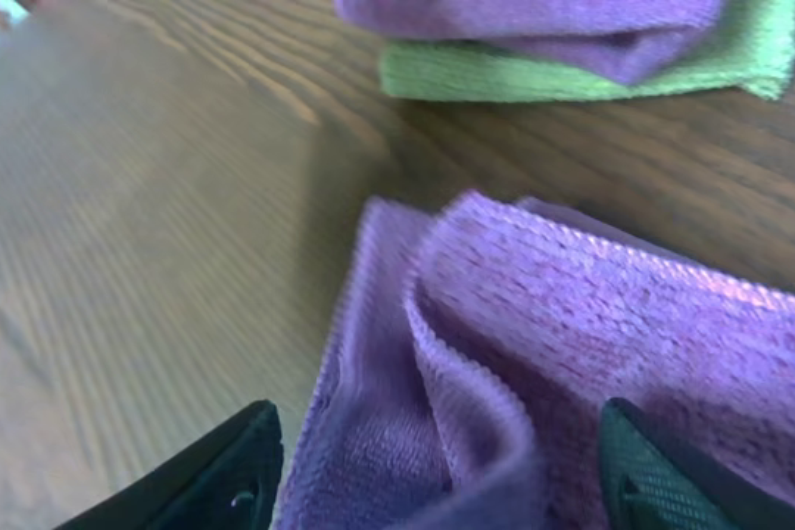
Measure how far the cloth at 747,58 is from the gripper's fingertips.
About 16.3 centimetres.
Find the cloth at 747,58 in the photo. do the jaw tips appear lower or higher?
Lower.
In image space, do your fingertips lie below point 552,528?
No.
